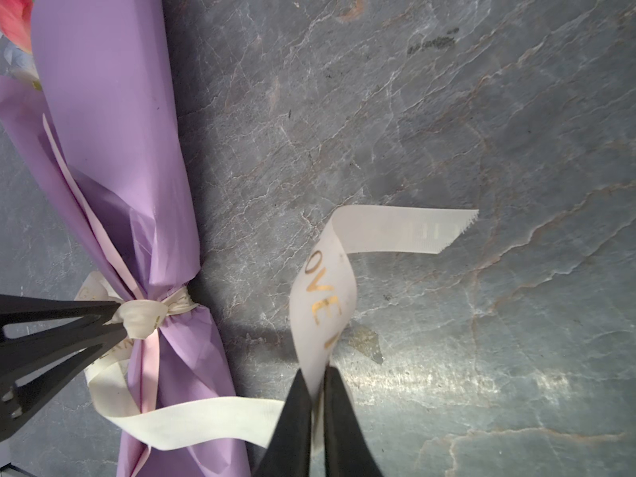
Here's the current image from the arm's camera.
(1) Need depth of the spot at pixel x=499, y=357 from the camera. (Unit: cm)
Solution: 15.2 cm.
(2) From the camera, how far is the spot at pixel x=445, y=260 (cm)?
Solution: 16.2 cm.
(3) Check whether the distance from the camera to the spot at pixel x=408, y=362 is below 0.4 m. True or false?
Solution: True.
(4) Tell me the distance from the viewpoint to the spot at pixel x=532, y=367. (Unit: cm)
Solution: 14.6 cm.
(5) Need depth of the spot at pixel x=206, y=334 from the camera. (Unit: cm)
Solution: 22.4 cm.
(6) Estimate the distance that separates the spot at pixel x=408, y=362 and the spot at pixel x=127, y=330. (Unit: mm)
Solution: 199 mm.
